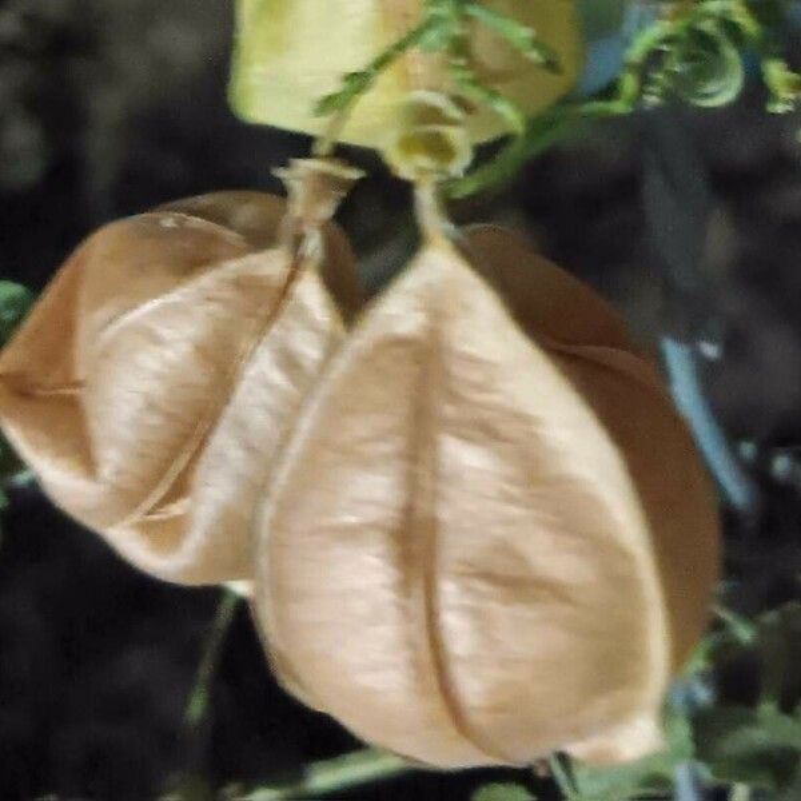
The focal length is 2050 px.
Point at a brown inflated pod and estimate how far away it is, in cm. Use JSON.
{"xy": [486, 522], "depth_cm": 7.9}
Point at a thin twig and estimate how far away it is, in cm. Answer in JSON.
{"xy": [210, 660], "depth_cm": 11.3}
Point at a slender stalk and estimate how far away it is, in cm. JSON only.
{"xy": [337, 776], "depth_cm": 11.9}
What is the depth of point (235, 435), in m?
0.088
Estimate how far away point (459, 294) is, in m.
0.079
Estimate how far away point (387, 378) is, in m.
0.080
